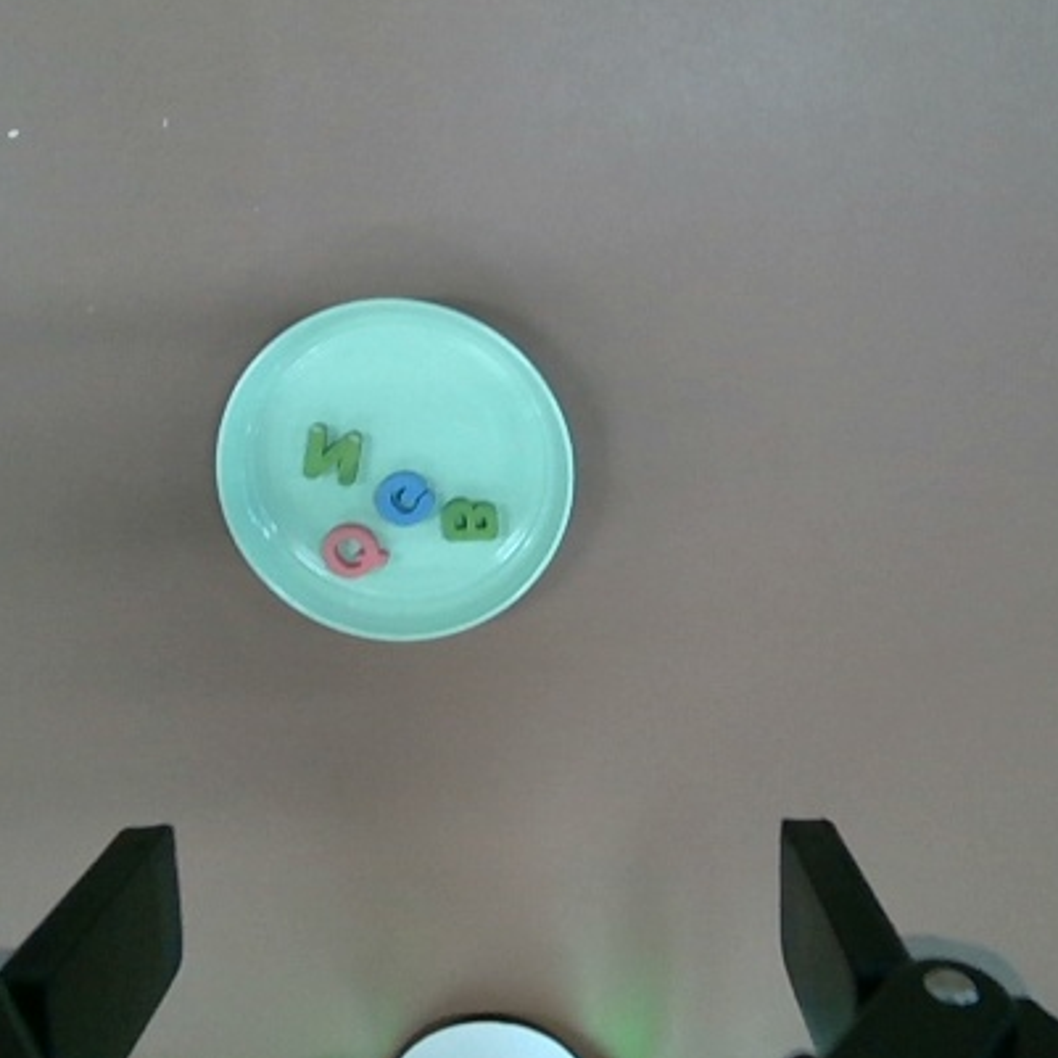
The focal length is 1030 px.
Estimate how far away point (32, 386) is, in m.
0.580
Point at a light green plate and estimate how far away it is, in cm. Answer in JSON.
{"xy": [444, 399], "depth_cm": 57.8}
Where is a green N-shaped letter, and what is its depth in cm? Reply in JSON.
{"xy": [325, 452], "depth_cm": 58.4}
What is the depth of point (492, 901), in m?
0.678
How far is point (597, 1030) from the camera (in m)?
0.709
